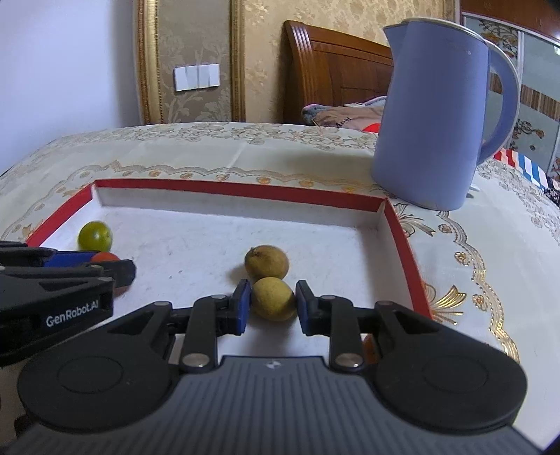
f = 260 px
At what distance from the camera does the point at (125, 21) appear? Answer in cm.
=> 61.5 cm
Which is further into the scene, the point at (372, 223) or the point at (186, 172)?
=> the point at (186, 172)
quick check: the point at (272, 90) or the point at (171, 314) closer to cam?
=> the point at (171, 314)
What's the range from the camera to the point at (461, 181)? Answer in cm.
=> 26.5 cm
